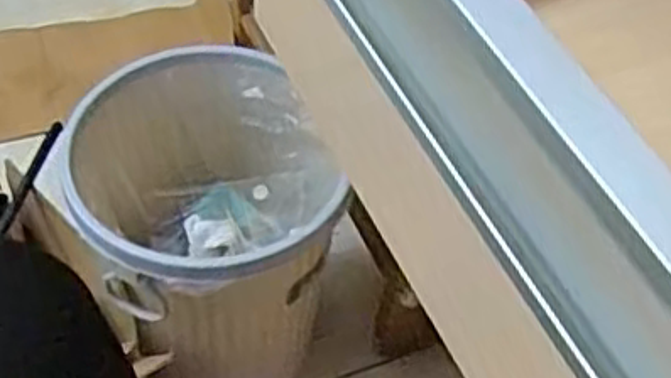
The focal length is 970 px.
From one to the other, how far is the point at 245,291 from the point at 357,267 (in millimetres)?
306

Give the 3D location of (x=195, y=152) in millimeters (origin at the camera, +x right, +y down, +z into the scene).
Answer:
(-128, -33, 879)

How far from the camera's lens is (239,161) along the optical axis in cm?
88.7

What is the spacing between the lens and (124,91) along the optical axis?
0.842m

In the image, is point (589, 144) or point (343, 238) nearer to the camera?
point (589, 144)

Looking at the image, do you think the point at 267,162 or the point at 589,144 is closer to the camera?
the point at 589,144

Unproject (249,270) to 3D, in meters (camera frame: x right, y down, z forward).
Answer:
(-0.063, 0.060, 0.709)

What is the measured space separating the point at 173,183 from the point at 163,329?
0.163 meters

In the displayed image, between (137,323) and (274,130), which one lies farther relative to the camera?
(274,130)

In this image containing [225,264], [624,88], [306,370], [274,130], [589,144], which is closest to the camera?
[589,144]

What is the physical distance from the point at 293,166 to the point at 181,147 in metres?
0.104

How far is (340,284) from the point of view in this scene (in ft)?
3.479

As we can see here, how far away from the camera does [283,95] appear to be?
0.856m

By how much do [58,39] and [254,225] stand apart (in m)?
0.455

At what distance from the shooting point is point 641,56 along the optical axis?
497mm

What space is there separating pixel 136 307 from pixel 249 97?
0.711ft

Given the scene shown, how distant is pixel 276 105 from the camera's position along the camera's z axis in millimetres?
860

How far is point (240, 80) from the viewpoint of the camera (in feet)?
2.787

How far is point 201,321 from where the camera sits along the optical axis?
78.6 centimetres

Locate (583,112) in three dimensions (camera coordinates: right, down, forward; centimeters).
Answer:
(7.1, -2.2, 28.3)

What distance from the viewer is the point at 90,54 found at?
120.7cm

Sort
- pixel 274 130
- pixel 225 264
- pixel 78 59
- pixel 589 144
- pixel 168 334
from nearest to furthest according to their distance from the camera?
pixel 589 144 → pixel 225 264 → pixel 168 334 → pixel 274 130 → pixel 78 59
